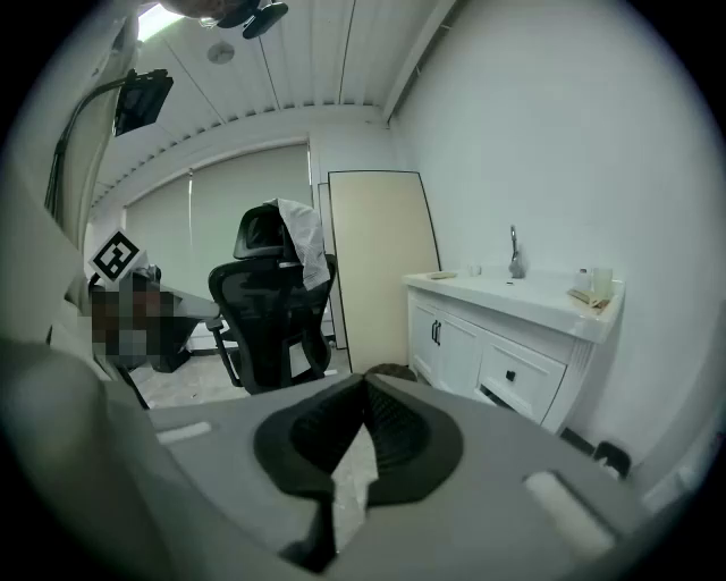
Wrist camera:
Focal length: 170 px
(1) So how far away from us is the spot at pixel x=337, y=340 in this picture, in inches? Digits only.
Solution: 70.0
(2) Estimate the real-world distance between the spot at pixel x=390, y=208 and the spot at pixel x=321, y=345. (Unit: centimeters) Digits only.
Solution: 124.2
